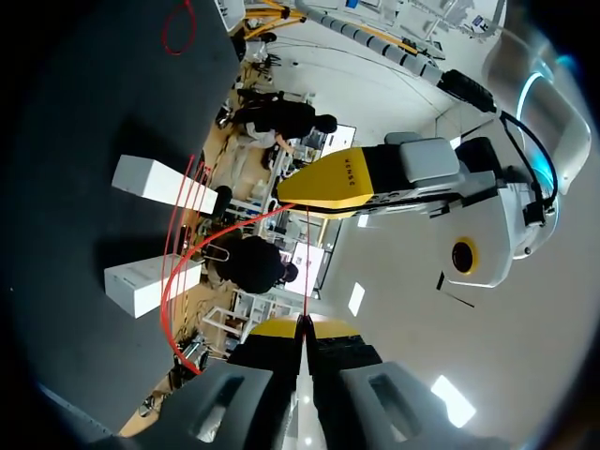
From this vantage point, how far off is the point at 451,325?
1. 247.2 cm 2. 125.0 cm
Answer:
2.
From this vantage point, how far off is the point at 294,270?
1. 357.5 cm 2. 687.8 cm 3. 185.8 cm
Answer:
3.
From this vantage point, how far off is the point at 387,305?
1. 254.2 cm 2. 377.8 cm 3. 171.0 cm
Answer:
1.
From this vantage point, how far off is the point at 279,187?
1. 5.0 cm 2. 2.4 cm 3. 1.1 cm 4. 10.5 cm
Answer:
4.
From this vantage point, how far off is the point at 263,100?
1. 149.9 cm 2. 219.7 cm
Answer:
1.
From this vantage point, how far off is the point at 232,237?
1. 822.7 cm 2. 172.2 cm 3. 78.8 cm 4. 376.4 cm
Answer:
2.
